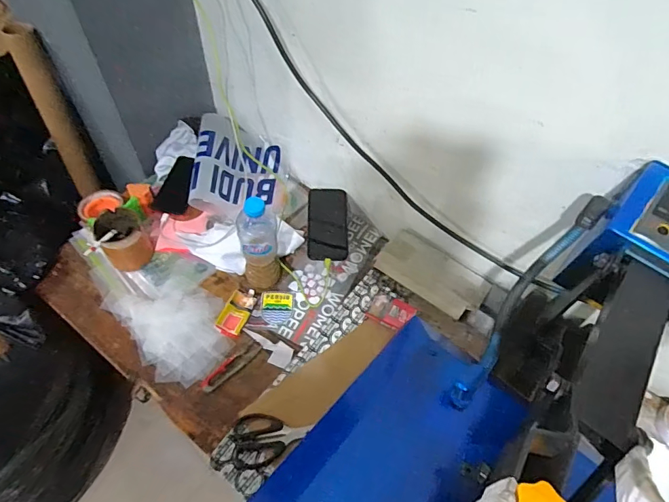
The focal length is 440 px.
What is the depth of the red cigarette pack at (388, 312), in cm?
76.3
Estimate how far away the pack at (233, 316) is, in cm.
78.8
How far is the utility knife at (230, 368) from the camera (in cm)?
74.4
